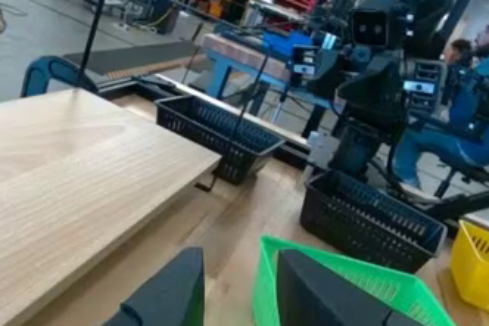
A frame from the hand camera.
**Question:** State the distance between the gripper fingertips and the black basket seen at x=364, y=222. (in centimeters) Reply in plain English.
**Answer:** The black basket seen at x=364, y=222 lies roughly 43.6 cm from the fingertips.

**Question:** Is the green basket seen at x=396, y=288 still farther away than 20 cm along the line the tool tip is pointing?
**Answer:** Yes.

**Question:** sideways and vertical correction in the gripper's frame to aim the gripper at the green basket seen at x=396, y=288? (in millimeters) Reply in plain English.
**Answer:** To center the green basket seen at x=396, y=288 on the tool axis, the gripper moves 151 mm to the right and 161 mm down.

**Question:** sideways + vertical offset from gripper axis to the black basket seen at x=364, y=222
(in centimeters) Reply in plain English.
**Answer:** Aligning the claw with the black basket seen at x=364, y=222 in the gripper's own frame takes 16.0 cm to the right and 15.4 cm down.

